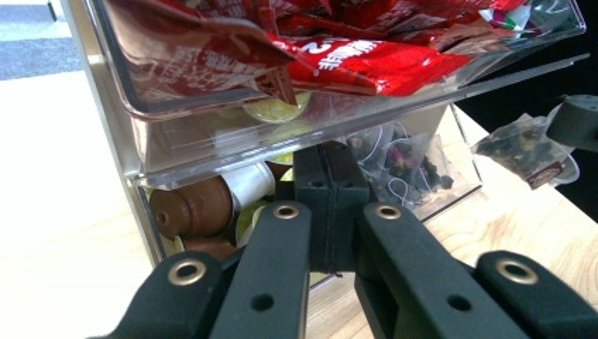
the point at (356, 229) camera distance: 3.4 inches.
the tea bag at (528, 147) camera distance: 7.2 inches.
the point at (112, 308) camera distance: 8.4 inches.
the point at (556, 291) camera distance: 2.1 inches.
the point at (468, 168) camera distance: 10.8 inches.
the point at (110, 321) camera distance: 8.2 inches.
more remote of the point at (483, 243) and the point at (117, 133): The point at (483, 243).
